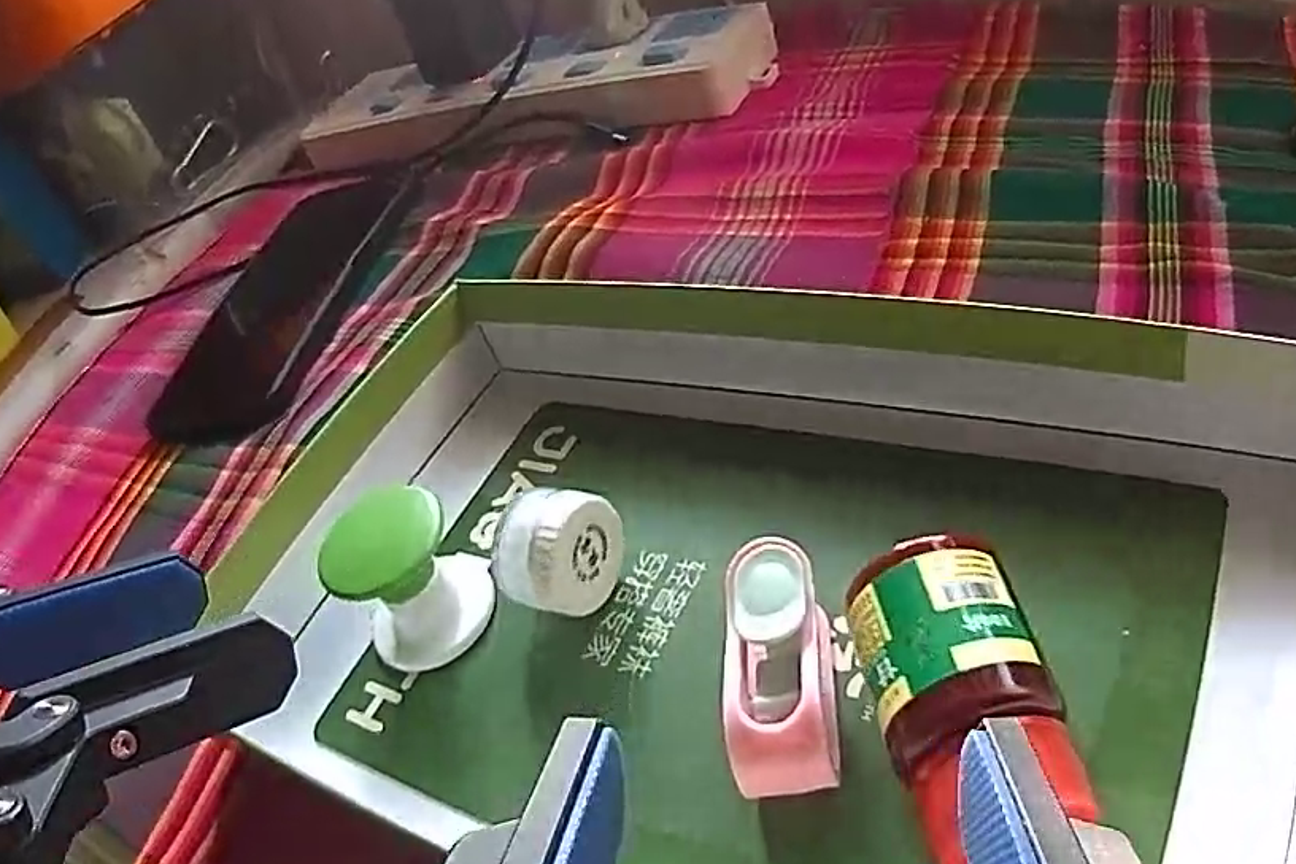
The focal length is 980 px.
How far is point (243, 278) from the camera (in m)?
0.383
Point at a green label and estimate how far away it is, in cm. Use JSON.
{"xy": [934, 620], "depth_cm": 16.4}
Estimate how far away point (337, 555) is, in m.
0.208
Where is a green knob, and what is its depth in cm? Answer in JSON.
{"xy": [378, 555], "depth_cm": 20.5}
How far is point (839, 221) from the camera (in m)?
0.313
